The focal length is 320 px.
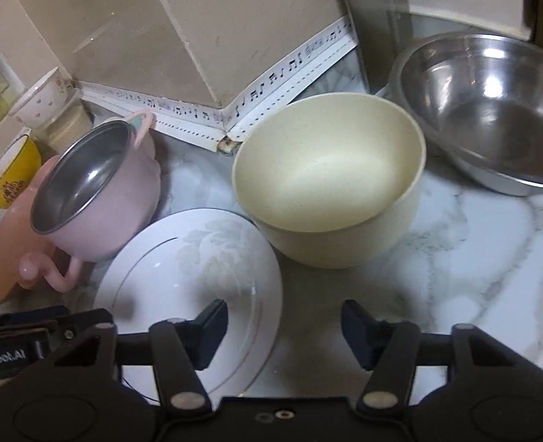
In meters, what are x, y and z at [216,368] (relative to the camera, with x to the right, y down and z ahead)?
(-0.034, 0.090, 0.182)

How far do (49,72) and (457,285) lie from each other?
0.615 metres

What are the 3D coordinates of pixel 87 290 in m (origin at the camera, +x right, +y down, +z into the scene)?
(-0.170, 0.062, 0.259)

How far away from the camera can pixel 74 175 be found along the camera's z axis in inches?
11.12

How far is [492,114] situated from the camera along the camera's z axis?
21.6 cm

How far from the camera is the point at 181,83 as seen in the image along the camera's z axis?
210 millimetres

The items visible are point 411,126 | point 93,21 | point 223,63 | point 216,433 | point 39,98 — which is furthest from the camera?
point 39,98

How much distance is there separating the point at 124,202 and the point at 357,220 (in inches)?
6.67

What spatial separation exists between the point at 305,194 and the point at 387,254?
77mm

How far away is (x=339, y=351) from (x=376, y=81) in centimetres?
23.4

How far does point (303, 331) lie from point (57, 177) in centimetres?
27.2

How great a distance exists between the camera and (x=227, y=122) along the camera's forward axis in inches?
8.22

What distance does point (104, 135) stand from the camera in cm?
27.6

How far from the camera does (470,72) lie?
0.697 ft

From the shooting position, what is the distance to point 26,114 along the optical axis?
0.365 m

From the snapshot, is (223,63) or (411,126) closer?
(411,126)

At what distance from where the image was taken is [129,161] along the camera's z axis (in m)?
0.226

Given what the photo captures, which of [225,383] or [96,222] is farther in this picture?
[96,222]

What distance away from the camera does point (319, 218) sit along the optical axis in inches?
8.61

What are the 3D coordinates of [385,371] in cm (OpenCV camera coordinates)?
(2.6, 3.4, 6.4)

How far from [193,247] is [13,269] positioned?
30.1 centimetres

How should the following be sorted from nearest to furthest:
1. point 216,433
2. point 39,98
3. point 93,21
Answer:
point 216,433 → point 93,21 → point 39,98

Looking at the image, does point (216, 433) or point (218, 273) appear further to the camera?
point (218, 273)
